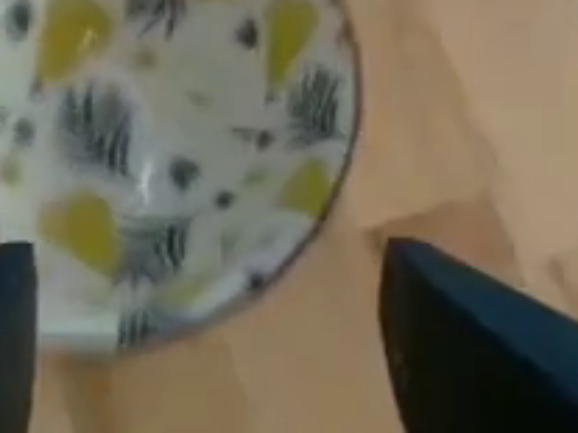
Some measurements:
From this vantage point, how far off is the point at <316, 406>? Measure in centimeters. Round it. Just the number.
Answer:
24
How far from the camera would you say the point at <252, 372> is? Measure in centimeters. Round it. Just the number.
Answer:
24
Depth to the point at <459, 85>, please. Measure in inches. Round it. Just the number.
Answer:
11
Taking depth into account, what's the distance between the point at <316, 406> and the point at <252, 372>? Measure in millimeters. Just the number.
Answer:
18
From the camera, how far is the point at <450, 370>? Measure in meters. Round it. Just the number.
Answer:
0.09
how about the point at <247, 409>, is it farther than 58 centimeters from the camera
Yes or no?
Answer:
No.
